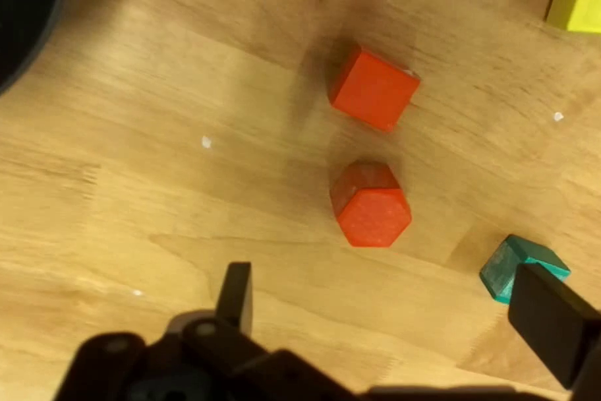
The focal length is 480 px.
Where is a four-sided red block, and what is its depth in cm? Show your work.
Location: (377, 90)
Endpoints: (340, 74), (405, 108)
Size in the image = sqrt((405 - 340)^2 + (108 - 74)^2) = 73 px
True size: about 3.4 cm
Depth = focal length * true size / size in the image = 480 * 3.4 / 73 = 22.4 cm
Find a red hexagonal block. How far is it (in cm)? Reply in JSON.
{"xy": [373, 212], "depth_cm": 23.7}
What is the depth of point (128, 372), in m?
0.097
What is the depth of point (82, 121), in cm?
23.1
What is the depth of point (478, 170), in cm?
26.3
